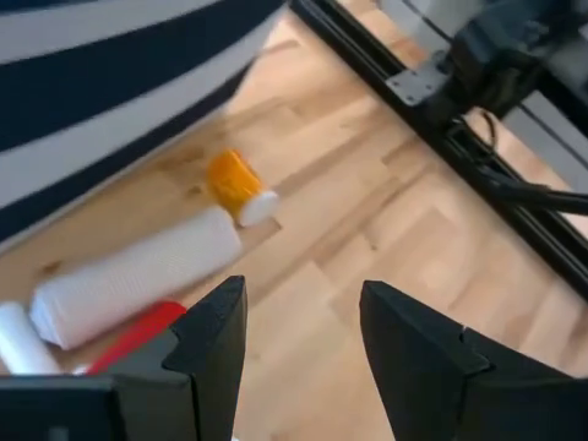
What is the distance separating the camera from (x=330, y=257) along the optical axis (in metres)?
0.42

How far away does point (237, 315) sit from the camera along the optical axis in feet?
0.27

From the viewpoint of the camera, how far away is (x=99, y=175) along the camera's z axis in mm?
332

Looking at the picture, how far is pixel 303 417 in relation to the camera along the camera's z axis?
33.1 centimetres

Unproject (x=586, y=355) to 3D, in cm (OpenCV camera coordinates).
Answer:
(34.6, 16.1, 48.9)

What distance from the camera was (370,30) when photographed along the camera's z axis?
662 millimetres

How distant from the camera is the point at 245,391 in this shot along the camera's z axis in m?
0.32

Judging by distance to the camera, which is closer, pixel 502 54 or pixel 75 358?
pixel 75 358

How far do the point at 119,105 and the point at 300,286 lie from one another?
22.9cm

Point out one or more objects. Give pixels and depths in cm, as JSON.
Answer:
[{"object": "orange bottle", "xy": [234, 184], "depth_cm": 38.6}, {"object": "white tube", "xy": [136, 284], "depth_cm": 29.6}]

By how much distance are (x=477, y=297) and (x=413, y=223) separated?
0.11 metres

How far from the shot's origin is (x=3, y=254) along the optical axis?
303 millimetres

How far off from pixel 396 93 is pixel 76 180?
1.456 feet

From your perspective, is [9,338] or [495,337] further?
[495,337]

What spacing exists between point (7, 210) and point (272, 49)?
413 mm

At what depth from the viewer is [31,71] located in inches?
6.94

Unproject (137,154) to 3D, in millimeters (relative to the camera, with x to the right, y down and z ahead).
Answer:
(-147, -62, 364)
